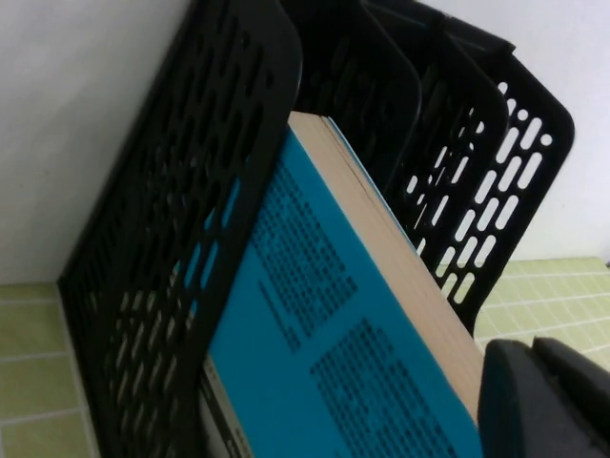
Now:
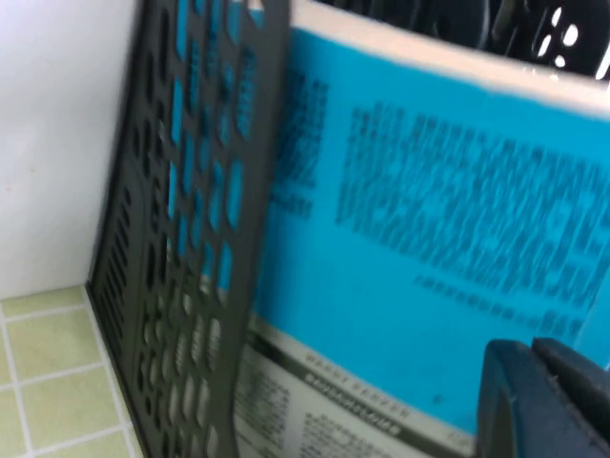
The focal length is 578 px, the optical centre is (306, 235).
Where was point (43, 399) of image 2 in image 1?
[11, 375]
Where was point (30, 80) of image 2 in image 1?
[64, 97]
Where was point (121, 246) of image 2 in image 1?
[107, 247]
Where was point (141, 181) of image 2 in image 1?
[141, 192]
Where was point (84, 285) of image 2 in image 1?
[57, 282]
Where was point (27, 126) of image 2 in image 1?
[50, 134]
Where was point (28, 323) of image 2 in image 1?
[3, 309]
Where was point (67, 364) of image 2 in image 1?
[35, 349]
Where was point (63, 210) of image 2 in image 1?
[58, 210]
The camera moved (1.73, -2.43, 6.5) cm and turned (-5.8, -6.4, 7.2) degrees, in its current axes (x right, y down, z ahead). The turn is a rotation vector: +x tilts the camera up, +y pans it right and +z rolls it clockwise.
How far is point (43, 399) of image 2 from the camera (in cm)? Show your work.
In image 1: (11, 375)
Lens distortion: small
With the camera's turn undone = (11, 375) rotated by (5.8, 6.4, -7.2) degrees = (108, 339)
Parallax in x = 108 - 43 = 65 px
Pixels from centre = 108 - 306 = -198 px
Depth = (focal length * move right - pixels from centre * move ahead) / parallax = (578 * 1.73 - (-198) * 6.5) / 65 = (999.94 - (-1287)) / 65 = 2286.94 / 65 = 35.2 cm
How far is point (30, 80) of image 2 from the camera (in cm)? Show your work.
In image 1: (64, 97)
Lens distortion: small
With the camera's turn undone = (64, 97) rotated by (5.8, 6.4, -7.2) degrees = (113, 68)
Parallax in x = 113 - 30 = 83 px
Pixels from centre = 113 - 306 = -193 px
Depth = (focal length * move right - pixels from centre * move ahead) / parallax = (578 * 1.73 - (-193) * 6.5) / 83 = (999.94 - (-1254.5)) / 83 = 2254.44 / 83 = 27.2 cm
